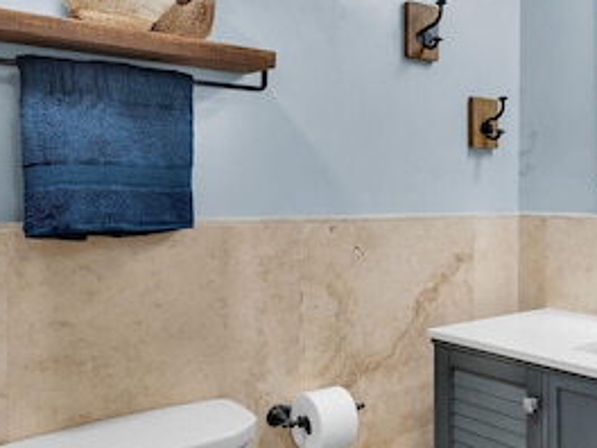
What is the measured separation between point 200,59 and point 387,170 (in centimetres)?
65

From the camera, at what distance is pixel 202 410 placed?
1.58m

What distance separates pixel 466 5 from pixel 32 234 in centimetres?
139

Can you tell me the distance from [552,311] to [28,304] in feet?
4.73

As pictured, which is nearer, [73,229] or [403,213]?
[73,229]

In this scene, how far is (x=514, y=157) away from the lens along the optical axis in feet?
7.22

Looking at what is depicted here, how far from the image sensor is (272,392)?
176cm

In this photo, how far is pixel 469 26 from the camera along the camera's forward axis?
6.83 feet

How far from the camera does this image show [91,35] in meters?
1.39

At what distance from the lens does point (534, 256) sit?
2150mm

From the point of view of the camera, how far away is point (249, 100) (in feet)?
5.62

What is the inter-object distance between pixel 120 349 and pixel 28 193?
0.39m

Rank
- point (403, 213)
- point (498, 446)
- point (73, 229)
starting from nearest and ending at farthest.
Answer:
point (73, 229) < point (498, 446) < point (403, 213)

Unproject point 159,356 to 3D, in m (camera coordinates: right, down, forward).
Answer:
(-0.29, 0.29, 1.62)

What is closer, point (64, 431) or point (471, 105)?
point (64, 431)

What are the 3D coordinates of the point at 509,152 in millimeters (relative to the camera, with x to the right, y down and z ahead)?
(701, -236, 2187)

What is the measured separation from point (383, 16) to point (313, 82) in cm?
31

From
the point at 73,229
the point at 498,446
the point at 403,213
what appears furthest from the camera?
the point at 403,213

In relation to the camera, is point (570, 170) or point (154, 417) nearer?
point (154, 417)

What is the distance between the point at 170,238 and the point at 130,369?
0.95 ft

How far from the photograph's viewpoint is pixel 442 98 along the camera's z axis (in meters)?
2.03

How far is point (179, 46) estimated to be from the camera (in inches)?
57.4

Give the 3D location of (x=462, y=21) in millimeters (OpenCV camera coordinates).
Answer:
(511, -629, 2067)
